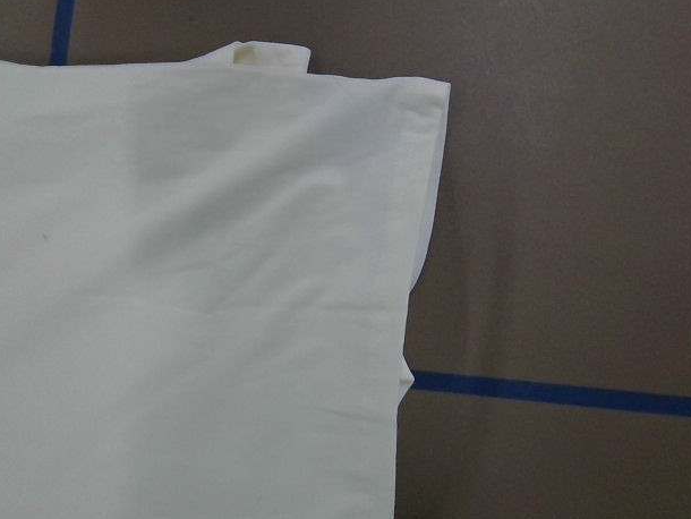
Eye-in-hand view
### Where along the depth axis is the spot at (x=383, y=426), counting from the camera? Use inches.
10.1 in.

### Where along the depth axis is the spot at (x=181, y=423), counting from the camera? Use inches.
10.5 in.

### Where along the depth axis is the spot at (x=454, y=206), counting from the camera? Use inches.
10.9 in.

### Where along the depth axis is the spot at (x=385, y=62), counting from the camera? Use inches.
11.2 in.

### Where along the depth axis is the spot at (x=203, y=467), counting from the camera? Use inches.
10.5 in.

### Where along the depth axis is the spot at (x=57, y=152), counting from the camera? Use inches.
11.1 in.

